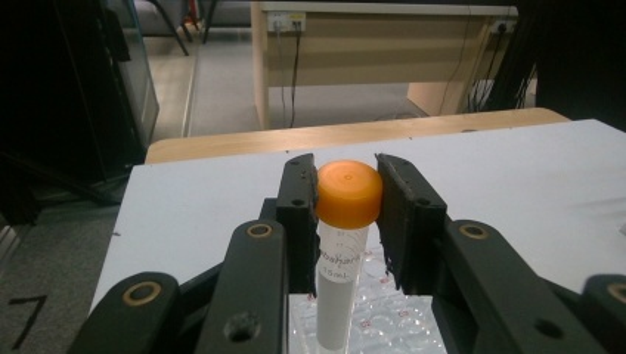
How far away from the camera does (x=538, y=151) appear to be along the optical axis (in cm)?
49.8

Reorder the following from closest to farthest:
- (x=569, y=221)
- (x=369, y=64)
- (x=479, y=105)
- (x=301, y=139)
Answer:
(x=569, y=221), (x=301, y=139), (x=369, y=64), (x=479, y=105)

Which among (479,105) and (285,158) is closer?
(285,158)

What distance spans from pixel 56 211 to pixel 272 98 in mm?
1091

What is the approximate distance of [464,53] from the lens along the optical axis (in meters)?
1.68

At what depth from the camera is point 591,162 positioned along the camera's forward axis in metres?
0.48

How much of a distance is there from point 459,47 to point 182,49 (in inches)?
103.56

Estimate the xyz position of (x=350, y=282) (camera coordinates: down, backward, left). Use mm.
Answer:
(33, -101, -12)

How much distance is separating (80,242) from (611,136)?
1526 millimetres

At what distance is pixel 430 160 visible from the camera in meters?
0.46

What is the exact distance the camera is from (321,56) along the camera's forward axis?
155.2 cm

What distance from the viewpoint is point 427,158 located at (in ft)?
1.52

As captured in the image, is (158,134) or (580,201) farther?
(158,134)

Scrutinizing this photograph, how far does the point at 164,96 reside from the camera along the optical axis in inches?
90.00

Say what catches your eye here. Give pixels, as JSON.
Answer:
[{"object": "orange-capped tube", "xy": [349, 193]}]

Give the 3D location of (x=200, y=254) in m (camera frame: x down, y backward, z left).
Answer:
(0.073, -0.302, 0.106)

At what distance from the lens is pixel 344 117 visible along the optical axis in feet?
6.86

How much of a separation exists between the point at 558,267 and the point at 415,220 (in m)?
0.33
